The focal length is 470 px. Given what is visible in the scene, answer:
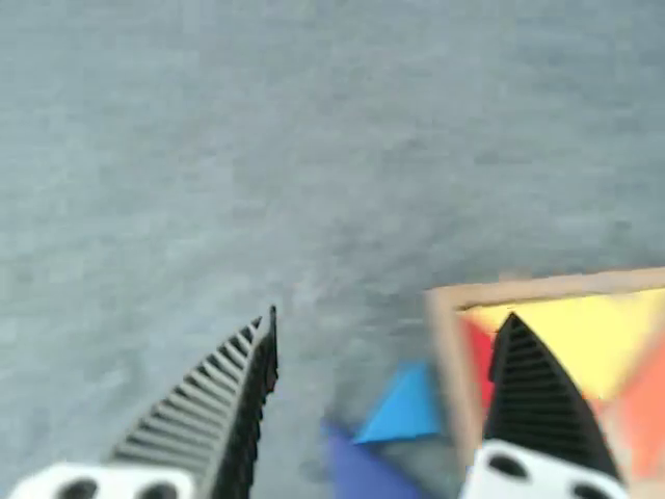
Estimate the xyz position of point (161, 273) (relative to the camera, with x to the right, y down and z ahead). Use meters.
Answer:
(-0.093, 0.011, 0.259)

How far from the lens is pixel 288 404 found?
0.222m

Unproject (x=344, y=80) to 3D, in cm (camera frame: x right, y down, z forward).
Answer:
(0.9, -10.6, 29.0)

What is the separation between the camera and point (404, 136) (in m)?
0.268

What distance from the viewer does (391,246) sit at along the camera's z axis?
24.4 centimetres

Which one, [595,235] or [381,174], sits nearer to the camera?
[595,235]

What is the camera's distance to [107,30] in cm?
33.9

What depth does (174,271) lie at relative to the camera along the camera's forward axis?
25.8 cm

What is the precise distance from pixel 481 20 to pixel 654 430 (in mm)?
241

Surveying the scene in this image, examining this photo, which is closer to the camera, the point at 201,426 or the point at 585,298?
the point at 201,426

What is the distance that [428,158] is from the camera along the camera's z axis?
26.0 cm

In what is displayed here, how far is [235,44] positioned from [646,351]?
0.293 metres

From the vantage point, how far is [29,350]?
0.834ft

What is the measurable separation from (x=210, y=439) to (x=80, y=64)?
1.096ft

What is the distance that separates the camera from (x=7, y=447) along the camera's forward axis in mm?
237

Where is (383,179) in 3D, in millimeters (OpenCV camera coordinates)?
(30, -41, 259)

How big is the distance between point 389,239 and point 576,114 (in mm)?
124

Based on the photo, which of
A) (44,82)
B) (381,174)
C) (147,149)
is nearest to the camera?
(381,174)

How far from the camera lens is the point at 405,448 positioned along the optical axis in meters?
0.206

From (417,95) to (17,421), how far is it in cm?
28.1

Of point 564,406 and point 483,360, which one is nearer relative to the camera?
point 564,406

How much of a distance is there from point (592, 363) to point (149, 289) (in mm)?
220

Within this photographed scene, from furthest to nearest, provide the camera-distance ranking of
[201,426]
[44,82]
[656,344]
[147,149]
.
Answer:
[44,82] > [147,149] > [656,344] > [201,426]
